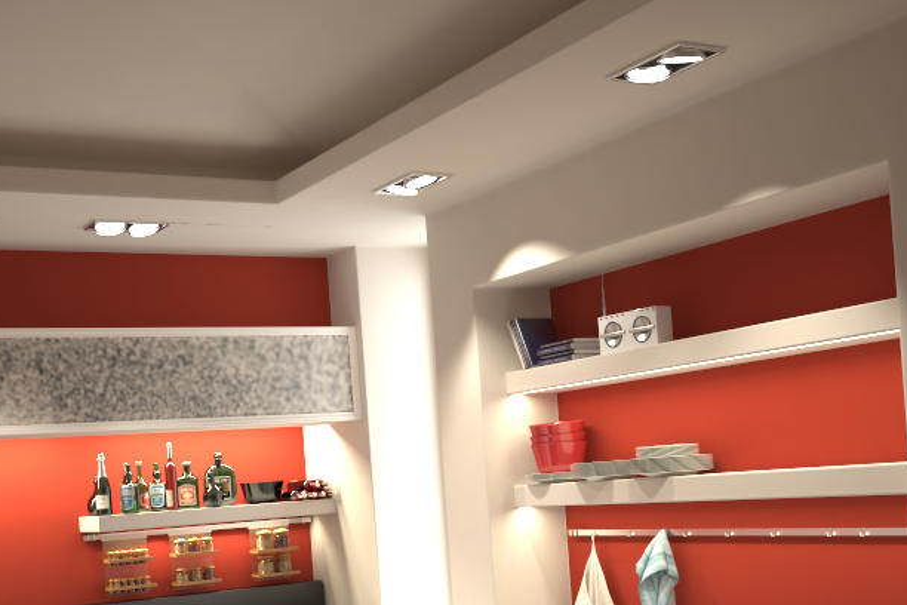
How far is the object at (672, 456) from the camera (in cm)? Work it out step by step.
Edges: (649, 458), (699, 452)
Physical size ≈ 20.6 cm
Apparent size = √((699 − 649)² + (458 − 452)²) = 50 px
Focal length ≈ 1310 px
Distance = focal length × physical size ÷ apparent size = 1310 × 20.6 ÷ 50 = 539.7 cm
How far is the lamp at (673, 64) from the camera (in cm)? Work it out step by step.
Edges: (610, 79), (723, 48)
Physical size ≈ 37.8 cm
Apparent size = √((723 − 610)² + (79 − 48)²) = 117 px
Distance = focal length × physical size ÷ apparent size = 1310 × 37.8 ÷ 117 = 423.2 cm
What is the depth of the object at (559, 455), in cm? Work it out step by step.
Edges: (533, 456), (585, 453)
Physical size ≈ 23.9 cm
Apparent size = √((585 − 533)² + (456 − 453)²) = 52 px
Distance = focal length × physical size ÷ apparent size = 1310 × 23.9 ÷ 52 = 602.1 cm
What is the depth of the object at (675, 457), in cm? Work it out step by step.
Edges: (638, 454), (709, 457)
Physical size ≈ 29.1 cm
Apparent size = √((709 − 638)² + (457 − 454)²) = 71 px
Distance = focal length × physical size ÷ apparent size = 1310 × 29.1 ÷ 71 = 536.9 cm
